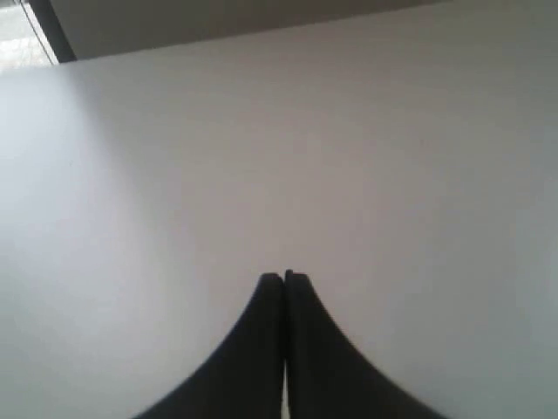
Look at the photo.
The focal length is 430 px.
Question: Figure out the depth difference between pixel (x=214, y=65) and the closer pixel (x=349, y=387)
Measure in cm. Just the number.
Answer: 53.2

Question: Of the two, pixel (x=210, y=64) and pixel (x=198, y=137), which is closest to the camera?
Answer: pixel (x=198, y=137)

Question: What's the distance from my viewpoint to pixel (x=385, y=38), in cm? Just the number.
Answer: 58.6

